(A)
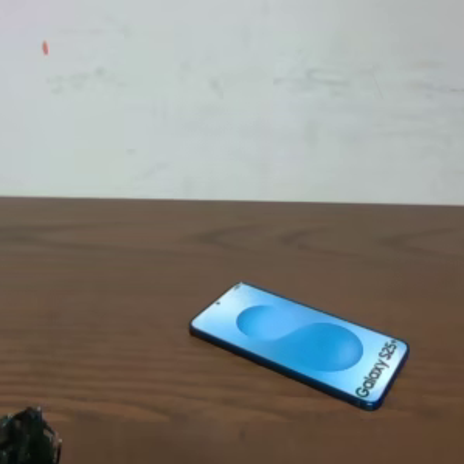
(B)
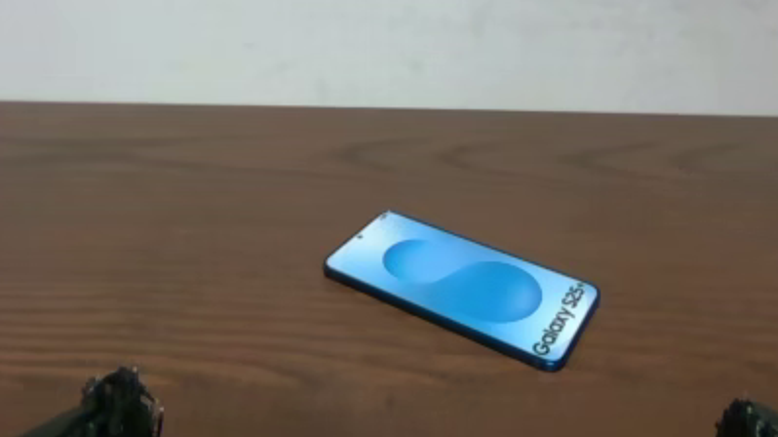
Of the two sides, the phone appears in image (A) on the right.
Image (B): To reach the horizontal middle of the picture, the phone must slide left.
